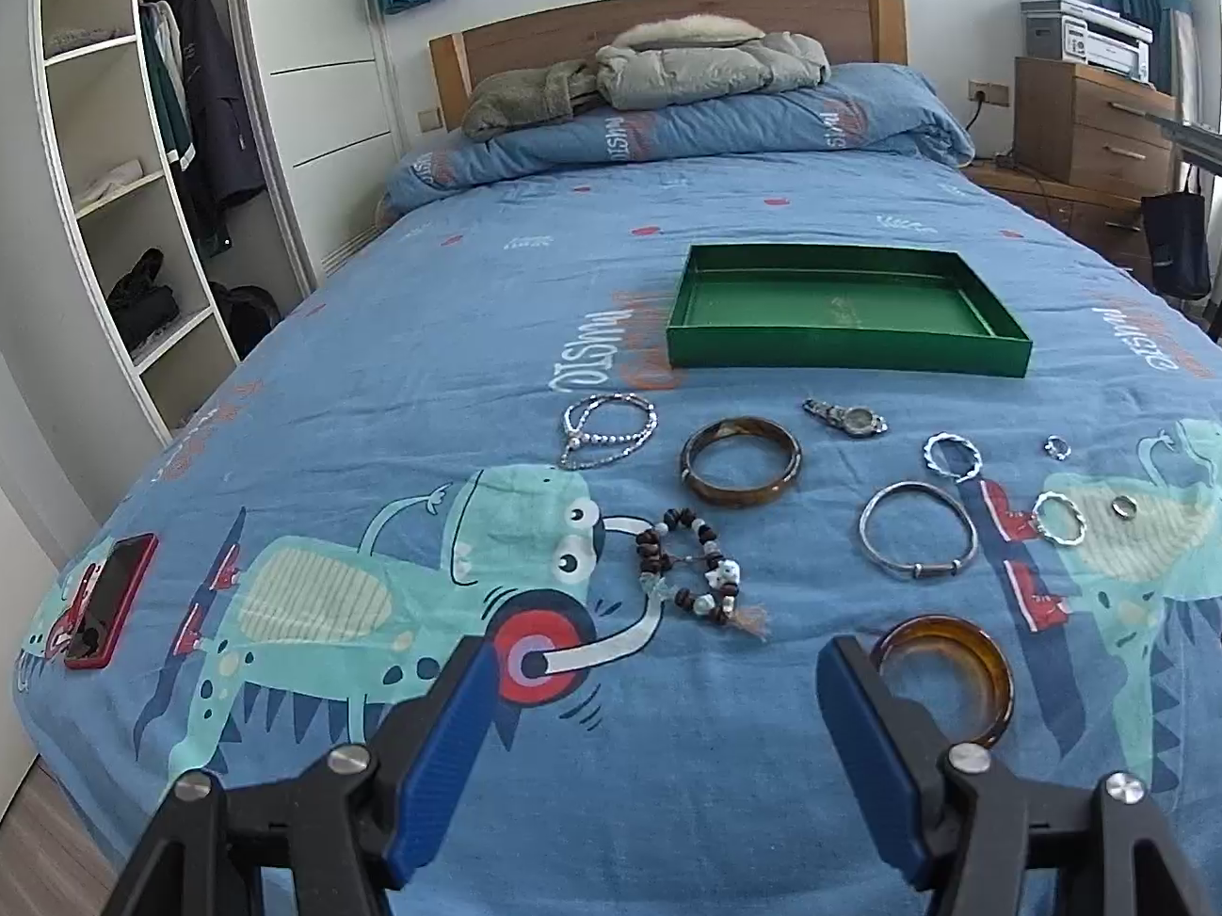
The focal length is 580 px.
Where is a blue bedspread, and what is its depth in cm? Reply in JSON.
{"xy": [659, 885], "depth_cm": 20.0}
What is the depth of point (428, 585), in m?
0.33
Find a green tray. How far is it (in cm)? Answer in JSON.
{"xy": [847, 307], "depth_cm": 51.1}
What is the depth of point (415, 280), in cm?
77.2
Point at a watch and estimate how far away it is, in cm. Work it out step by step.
Pixel: (858, 422)
Opposite edges: (811, 415), (888, 426)
Size in pixels = √((888 - 811)² + (426 - 415)²) = 78 px
Real size ≈ 5.3 cm
Distance from the camera = focal length × real size / size in pixels = 580 × 5.3 / 78 = 39.4 cm
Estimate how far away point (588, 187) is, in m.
1.10
